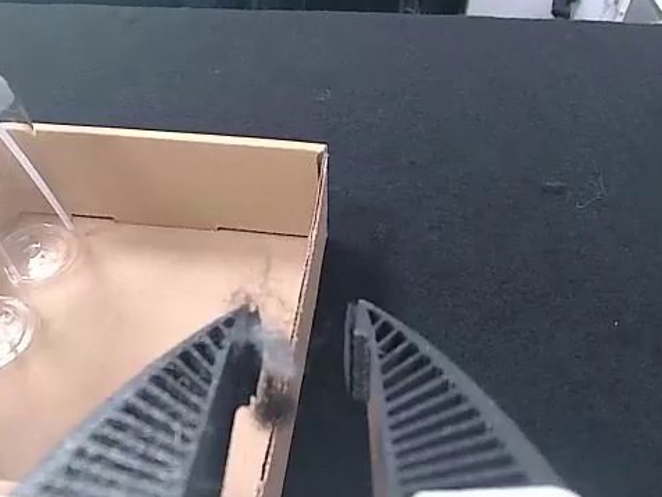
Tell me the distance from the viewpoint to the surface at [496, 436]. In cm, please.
Approx. 9.5 centimeters.
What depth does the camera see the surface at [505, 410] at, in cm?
Approx. 22.8 centimeters.
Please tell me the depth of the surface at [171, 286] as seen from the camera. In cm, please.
Approx. 27.0 centimeters.
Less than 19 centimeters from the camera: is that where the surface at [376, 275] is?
No.
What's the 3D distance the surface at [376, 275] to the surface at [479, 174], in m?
Approx. 0.079 meters.
